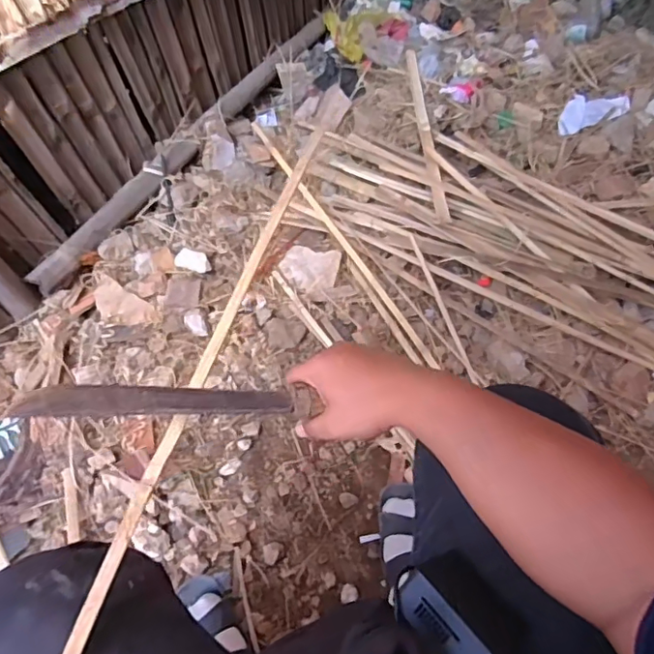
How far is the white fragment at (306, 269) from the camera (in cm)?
102.1
